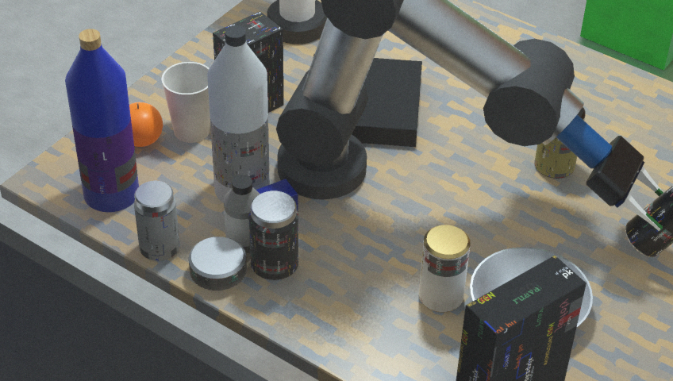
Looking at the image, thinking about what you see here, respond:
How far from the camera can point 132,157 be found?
2.014 meters

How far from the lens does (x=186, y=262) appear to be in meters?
1.975

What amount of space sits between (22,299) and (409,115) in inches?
33.31

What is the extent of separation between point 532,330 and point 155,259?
60.3cm

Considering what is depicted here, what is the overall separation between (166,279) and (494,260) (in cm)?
48.8

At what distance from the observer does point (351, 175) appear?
2069mm

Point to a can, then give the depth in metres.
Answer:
[444, 268], 1.843 metres

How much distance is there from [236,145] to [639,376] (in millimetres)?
675

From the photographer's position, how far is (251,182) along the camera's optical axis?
1.923 m

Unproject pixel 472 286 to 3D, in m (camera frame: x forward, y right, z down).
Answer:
(1.907, 0.198, 0.139)

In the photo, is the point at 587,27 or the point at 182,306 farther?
the point at 587,27

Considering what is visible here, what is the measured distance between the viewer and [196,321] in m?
2.720

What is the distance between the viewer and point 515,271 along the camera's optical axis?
196.0 centimetres

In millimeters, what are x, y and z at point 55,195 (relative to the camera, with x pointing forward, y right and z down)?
(2074, -444, 8)

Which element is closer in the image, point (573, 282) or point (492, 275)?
point (573, 282)

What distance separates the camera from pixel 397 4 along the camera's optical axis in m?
1.794

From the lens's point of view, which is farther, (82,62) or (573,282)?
(82,62)

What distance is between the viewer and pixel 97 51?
1871 mm
